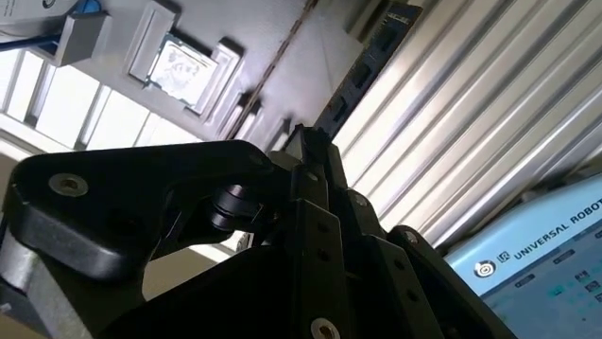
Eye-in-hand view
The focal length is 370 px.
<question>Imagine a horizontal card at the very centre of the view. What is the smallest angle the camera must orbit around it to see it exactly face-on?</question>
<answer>roughly 27 deg</answer>
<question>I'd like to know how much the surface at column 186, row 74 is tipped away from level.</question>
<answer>roughly 1 deg</answer>
